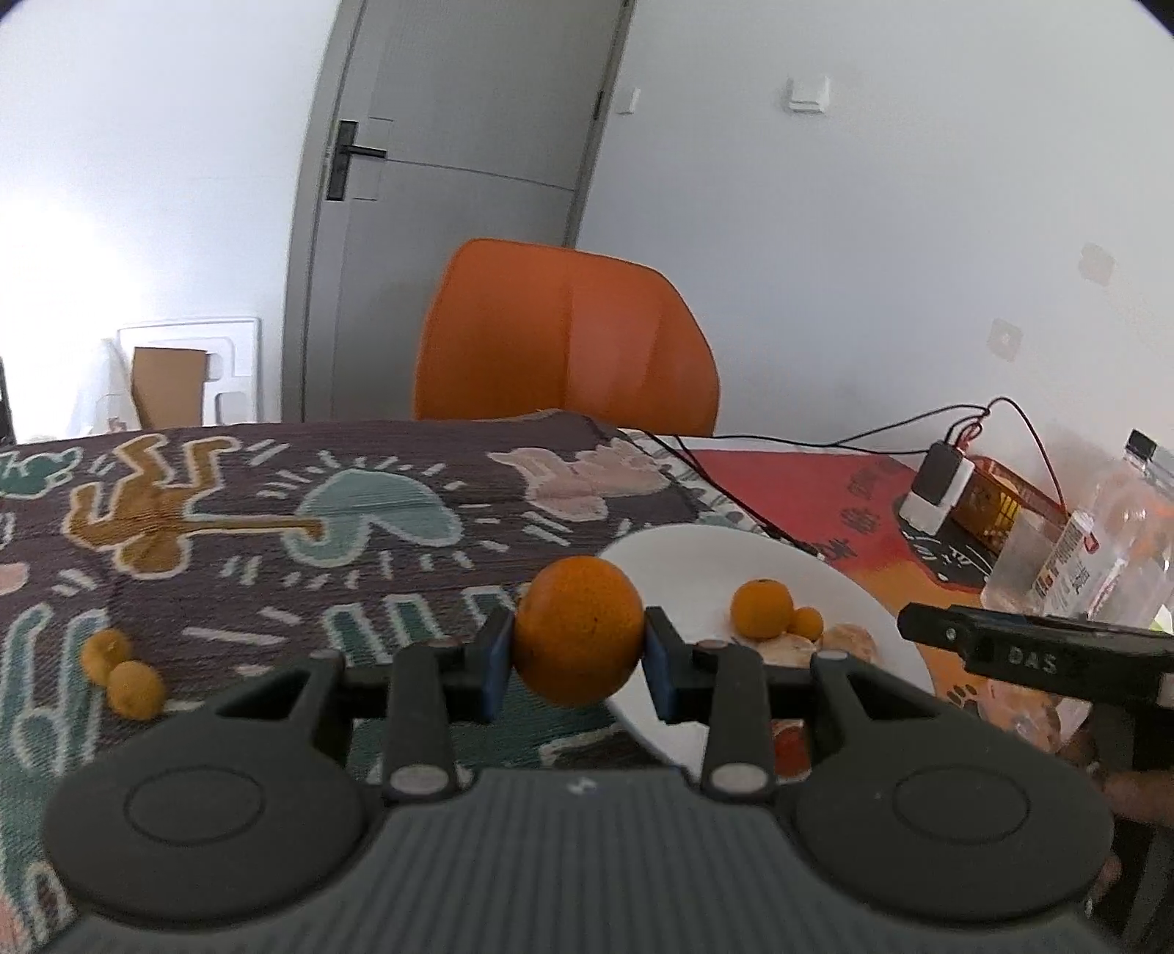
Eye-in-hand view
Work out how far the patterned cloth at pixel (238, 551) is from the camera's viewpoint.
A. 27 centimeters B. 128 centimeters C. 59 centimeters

A.

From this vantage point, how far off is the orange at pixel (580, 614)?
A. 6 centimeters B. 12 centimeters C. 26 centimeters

B.

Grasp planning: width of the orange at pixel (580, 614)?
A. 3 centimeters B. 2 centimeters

A.

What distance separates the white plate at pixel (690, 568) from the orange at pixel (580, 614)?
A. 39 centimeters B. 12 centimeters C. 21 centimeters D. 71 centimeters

C.

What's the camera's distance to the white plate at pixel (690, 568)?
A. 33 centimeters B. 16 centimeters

A.

